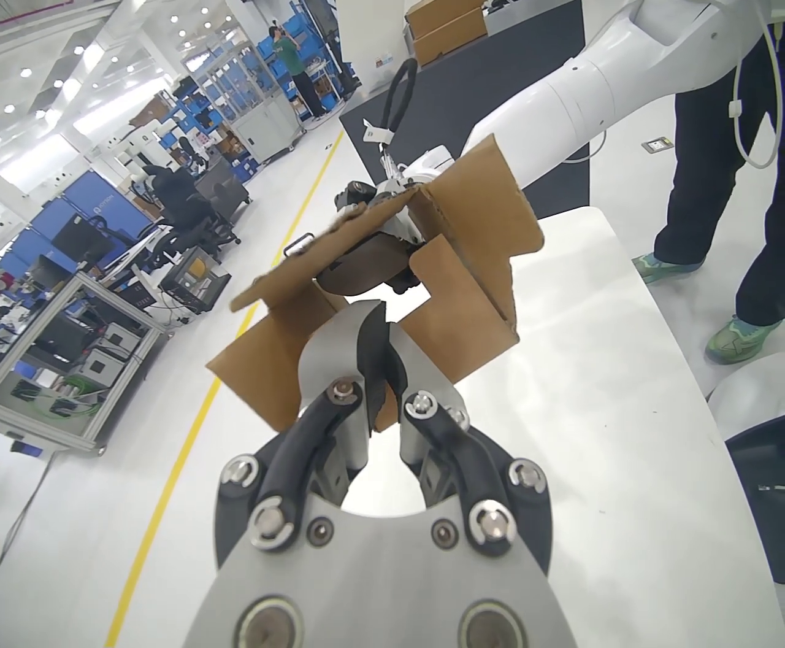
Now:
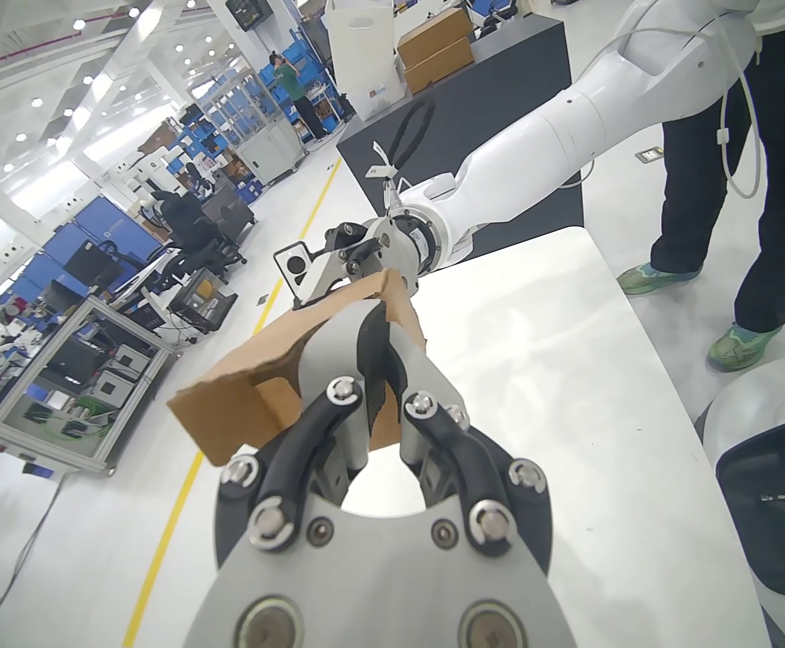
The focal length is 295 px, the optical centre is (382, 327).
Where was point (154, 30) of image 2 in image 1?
[148, 0]
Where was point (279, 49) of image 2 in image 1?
[279, 20]
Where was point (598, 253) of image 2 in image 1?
[609, 231]
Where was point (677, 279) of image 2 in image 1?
[679, 270]
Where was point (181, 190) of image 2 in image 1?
[174, 165]
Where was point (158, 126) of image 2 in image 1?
[151, 99]
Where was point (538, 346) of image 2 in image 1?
[549, 326]
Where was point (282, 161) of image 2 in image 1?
[278, 139]
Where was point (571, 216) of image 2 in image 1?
[580, 198]
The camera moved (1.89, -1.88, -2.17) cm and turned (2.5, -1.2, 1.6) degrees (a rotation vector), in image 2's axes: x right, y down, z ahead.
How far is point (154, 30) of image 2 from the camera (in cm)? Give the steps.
In image 1: (148, 0)
Lens distortion: too large to triangulate
Estimated depth ≈ 507.3 cm
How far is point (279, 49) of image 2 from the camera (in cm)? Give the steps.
In image 1: (279, 20)
Lens distortion: too large to triangulate
Estimated depth ≈ 533.6 cm
